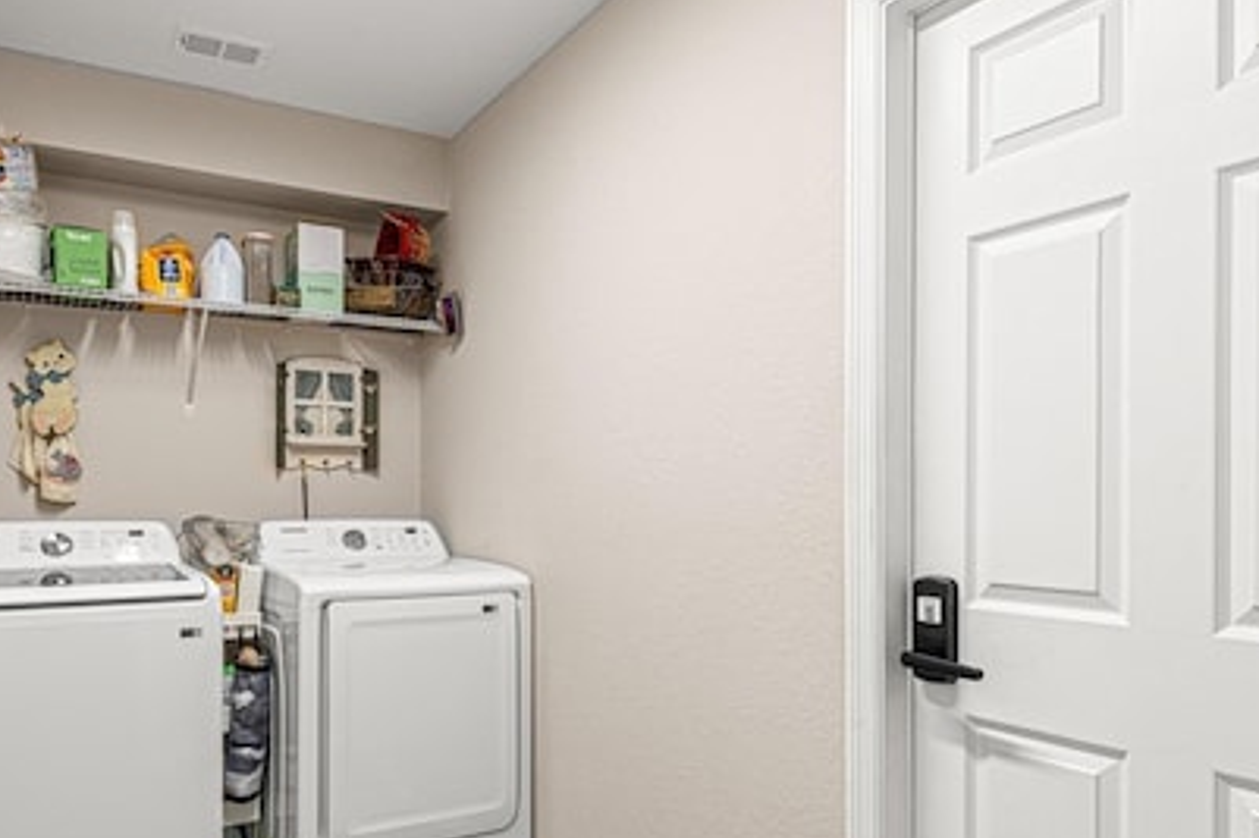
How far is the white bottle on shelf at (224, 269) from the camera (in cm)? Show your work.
Edges: (221, 233), (221, 304)
Real span: about 22.8 cm
Apparent span = 304 - 233 = 71 px
Focal length: about 920 px
Depth = focal length * real span / apparent span = 920 * 22.8 / 71 = 295.4 cm
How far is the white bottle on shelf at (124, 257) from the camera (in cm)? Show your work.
Edges: (123, 209), (127, 295)
Real span: about 25.9 cm
Apparent span = sqrt((127 - 123)^2 + (295 - 209)^2) = 86 px
Depth = focal length * real span / apparent span = 920 * 25.9 / 86 = 277.1 cm
